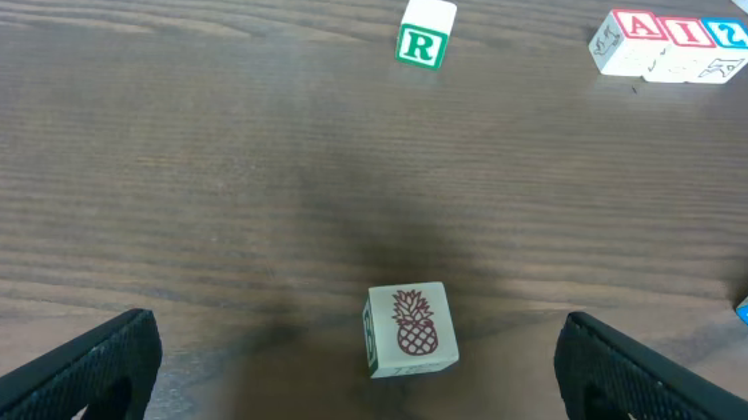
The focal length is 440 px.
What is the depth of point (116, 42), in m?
0.269
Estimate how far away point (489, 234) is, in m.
0.217
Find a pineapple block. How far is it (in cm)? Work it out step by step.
Pixel: (412, 346)
Edge pixels: (405, 284), (414, 372)
Size in the image = sqrt((414 - 405)^2 + (372 - 284)^2) = 88 px
Physical size ≈ 3.2 cm
Depth = focal length * physical size / size in the image = 440 * 3.2 / 88 = 16.0 cm
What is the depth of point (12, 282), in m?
0.186
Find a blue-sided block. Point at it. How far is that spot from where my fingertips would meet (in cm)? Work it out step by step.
Where the fingertips would meet: pixel (350, 334), depth ≈ 9.5 cm
Blue-sided block: pixel (739, 47), depth ≈ 26.8 cm
Forward = object depth - fingertip depth = 26.8 - 9.5 = 17.3 cm
Right of the fingertips ≈ 24.1 cm
Down from the fingertips ≈ -11.8 cm
Distance = sqrt(forward^2 + right^2 + down^2) = sqrt(17.3^2 + 24.1^2 + (-11.8)^2) = 31.9 cm
